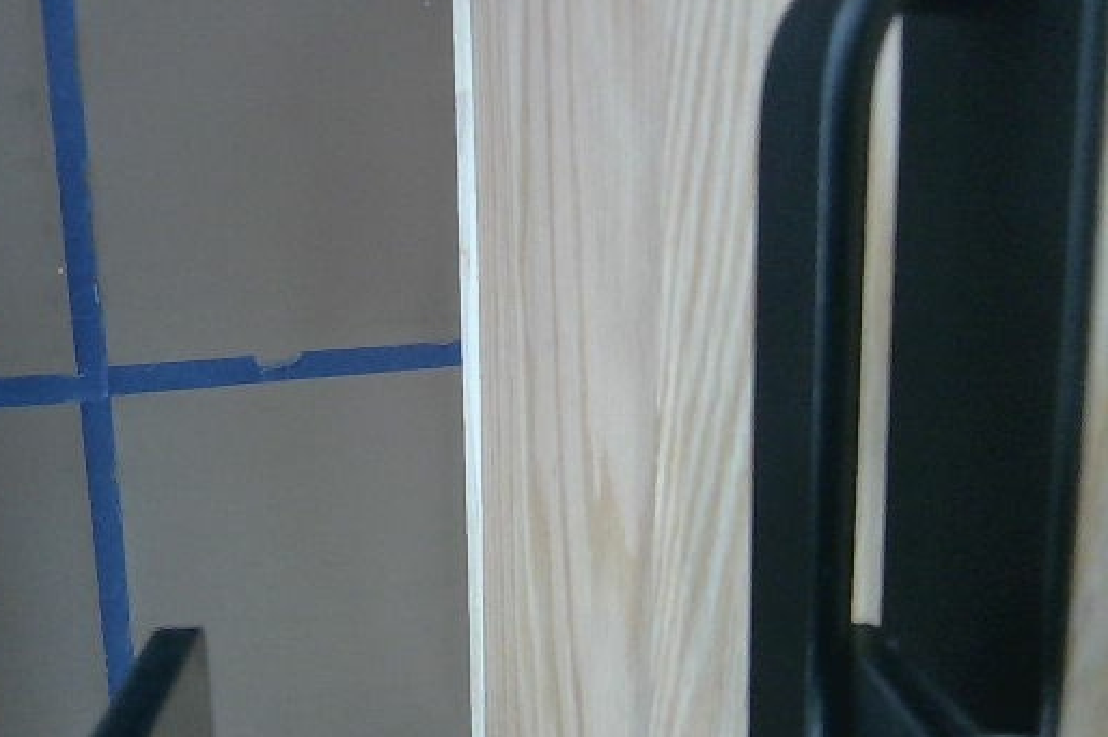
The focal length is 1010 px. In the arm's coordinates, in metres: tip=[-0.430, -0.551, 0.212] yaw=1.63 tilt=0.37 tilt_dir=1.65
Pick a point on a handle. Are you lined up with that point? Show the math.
Handle: at (818, 89)
Going straight down, the gripper lands at: (261, 410)
Offset right in the image ≈ 0.028 m
Offset up in the image ≈ 0.082 m
Image right, in the arm's axes = (cos(yaw), sin(yaw)) = (cos(1.63), sin(1.63)) = (-0.059, 0.998)
Image up, in the arm's axes = (-sin(yaw), cos(yaw)) = (-0.998, -0.059)
Move = offset right · image right + offset up · image up = 0.028 · (-0.059, 0.998) + 0.082 · (-0.998, -0.059) = (-0.083, 0.023) m
Goal = tip + move = (-0.430, -0.551) + (-0.083, 0.023) = (-0.513, -0.528) m
Distance to move = √((-0.083)² + 0.023²) = 0.086 m
Lined up (within 0.02 m)? 0.086 ≥ 0.02, so no
